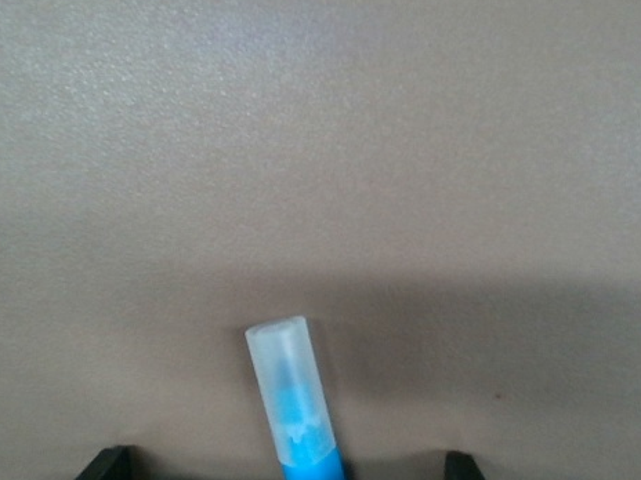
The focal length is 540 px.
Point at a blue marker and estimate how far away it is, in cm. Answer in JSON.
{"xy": [279, 345], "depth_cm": 13.6}
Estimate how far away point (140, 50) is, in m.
0.13
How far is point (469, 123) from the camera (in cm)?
13.3
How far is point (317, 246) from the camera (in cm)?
13.8
